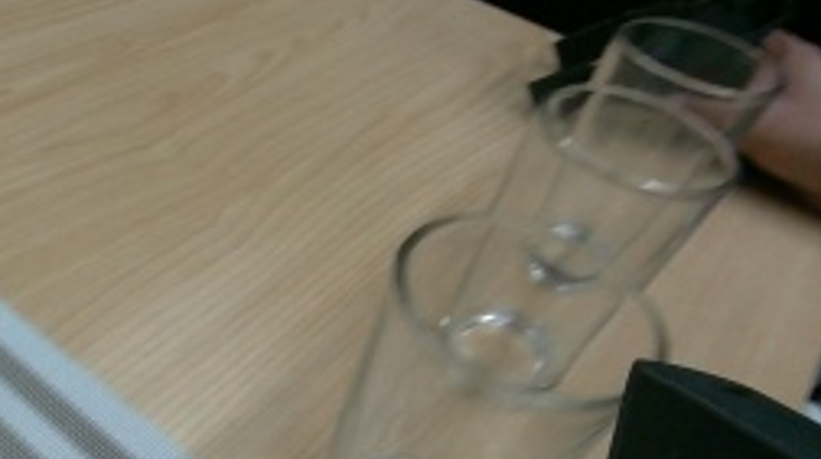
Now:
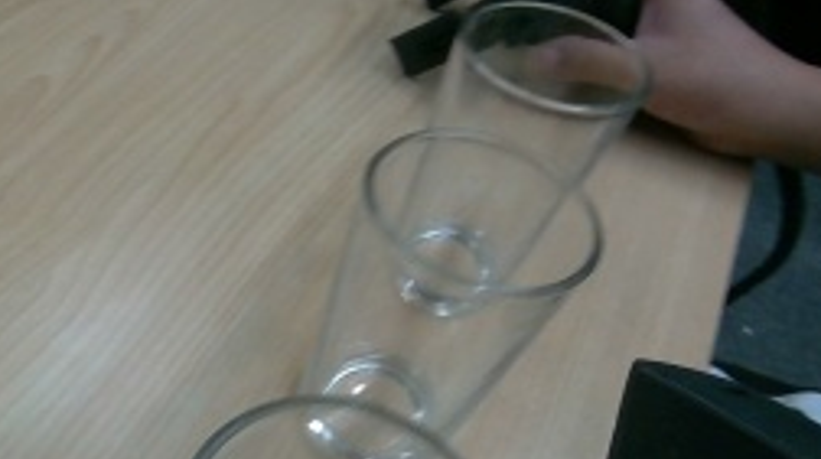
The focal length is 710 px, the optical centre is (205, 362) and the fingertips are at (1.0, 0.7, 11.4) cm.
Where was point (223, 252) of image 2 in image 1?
[369, 220]
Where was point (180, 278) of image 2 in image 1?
[332, 232]
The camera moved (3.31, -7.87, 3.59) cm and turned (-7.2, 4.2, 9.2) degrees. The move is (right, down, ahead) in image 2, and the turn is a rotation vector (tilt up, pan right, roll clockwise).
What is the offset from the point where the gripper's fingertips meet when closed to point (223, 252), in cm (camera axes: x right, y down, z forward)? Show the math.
Match in image 1: (369, 220)
Lens distortion: small
Without the rotation = (369, 220) rotated by (7.2, -4.2, -9.2) degrees = (288, 106)
Shift in y = 106 - 252 = -146 px
Pixels from centre = 106 - 362 = -256 px
Depth = (focal length * move down - pixels from centre * move ahead) / shift = (710 * (-7.87) - (-256) * 3.59) / (-146) = (-5587.7 - (-919.04)) / (-146) = -4668.66 / (-146) = 32.0 cm
Right of the camera = (x - centre x) * depth / focal length = (223 - 205) * 32.0 / 710 = 0.8 cm
Down from the camera = (y - centre y) * depth / focal length = (252 - 362) * 32.0 / 710 = -5.0 cm
From the fingertips = (right, down, depth) - fingertips = (0.8, -5.0, 32.0) - (1.0, 0.7, 11.4) = (-0.2, -5.7, 20.6) cm
Between the fingers? no
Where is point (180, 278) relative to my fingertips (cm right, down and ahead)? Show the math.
Match in image 1: (332, 232)
Lens distortion: small
Without the rotation = (332, 232) rotated by (7.2, -4.2, -9.2) degrees = (252, 124)
Shift in y = 124 - 278 = -154 px
Pixels from centre = 124 - 362 = -238 px
Depth = (focal length * move down - pixels from centre * move ahead) / shift = (710 * (-7.87) - (-238) * 3.59) / (-154) = (-5587.7 - (-854.42)) / (-154) = -4733.28 / (-154) = 30.7 cm
Right of the camera = (x - centre x) * depth / focal length = (180 - 205) * 30.7 / 710 = -1.1 cm
Down from the camera = (y - centre y) * depth / focal length = (278 - 362) * 30.7 / 710 = -3.6 cm
From the fingertips = (right, down, depth) - fingertips = (-1.1, -3.6, 30.7) - (1.0, 0.7, 11.4) = (-2.1, -4.3, 19.3) cm
Between the fingers? no
